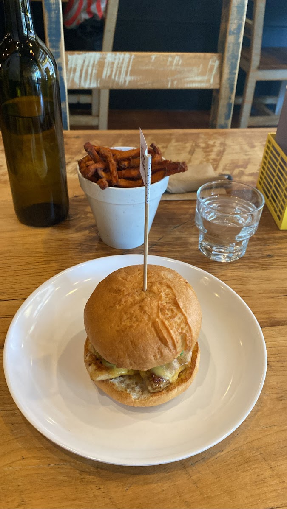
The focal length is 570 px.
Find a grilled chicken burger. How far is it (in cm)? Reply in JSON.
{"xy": [143, 335], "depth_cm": 53.6}
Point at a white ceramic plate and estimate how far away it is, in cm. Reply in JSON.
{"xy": [108, 419], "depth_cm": 54.1}
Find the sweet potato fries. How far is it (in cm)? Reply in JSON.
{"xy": [124, 166], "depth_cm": 69.1}
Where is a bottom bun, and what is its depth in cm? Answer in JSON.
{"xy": [139, 389], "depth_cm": 55.3}
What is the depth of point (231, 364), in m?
0.592
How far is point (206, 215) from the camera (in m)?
0.743
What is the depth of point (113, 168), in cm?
67.7
